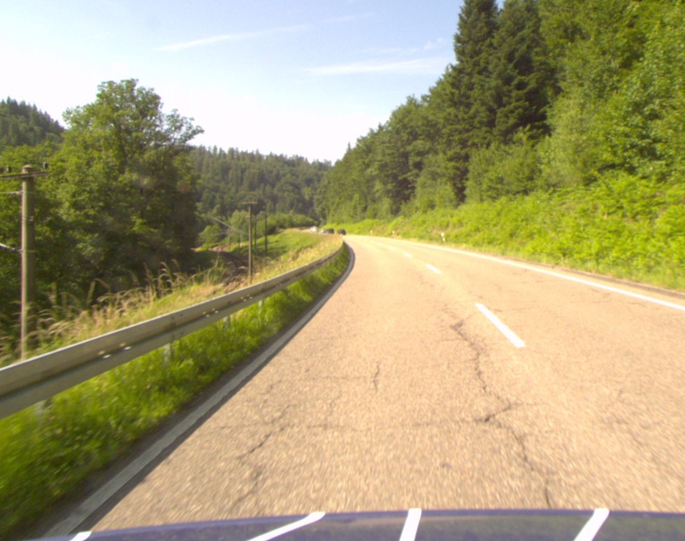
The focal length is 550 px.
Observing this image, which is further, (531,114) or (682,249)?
(531,114)

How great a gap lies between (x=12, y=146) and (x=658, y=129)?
7819 centimetres

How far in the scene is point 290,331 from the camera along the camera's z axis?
9.97 metres

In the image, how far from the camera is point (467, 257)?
29.1 meters

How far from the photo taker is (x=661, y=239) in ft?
51.4

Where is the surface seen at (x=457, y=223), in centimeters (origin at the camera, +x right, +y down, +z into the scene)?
(978, -392, 4472)

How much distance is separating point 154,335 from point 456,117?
163ft

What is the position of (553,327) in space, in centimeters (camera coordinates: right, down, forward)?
(346, 93, 864)

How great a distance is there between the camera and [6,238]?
5381cm

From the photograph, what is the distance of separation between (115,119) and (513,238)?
64280 mm

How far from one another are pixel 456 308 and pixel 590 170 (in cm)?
1673

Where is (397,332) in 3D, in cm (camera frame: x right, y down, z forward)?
(96, 100, 902)

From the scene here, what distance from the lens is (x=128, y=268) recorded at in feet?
221

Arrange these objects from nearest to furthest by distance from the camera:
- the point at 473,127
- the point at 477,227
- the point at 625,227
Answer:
the point at 625,227 → the point at 477,227 → the point at 473,127

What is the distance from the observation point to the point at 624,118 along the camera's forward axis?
2098cm

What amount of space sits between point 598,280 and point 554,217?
9.99 metres

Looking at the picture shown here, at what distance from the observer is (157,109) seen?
3135 inches

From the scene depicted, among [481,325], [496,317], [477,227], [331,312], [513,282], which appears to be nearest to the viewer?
[481,325]

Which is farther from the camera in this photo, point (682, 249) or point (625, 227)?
point (625, 227)

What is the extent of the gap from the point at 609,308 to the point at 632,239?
8.08 meters

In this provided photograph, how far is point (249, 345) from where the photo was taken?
8.56 metres

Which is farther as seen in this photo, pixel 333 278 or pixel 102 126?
pixel 102 126

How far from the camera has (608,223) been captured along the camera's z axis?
18630 millimetres
